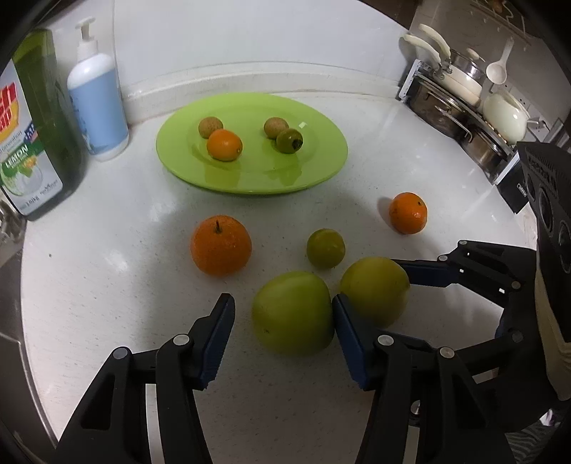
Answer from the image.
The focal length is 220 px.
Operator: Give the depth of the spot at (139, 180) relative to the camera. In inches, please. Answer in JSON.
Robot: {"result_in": 7.2}
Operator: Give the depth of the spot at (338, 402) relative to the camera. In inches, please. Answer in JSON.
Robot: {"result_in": 4.6}
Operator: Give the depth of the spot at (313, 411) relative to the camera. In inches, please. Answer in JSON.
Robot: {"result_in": 4.4}
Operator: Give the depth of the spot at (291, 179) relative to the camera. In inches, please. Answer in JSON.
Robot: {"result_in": 7.6}
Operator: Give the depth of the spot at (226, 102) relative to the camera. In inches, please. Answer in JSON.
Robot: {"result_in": 10.3}
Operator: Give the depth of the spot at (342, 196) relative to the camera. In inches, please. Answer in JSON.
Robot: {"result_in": 8.5}
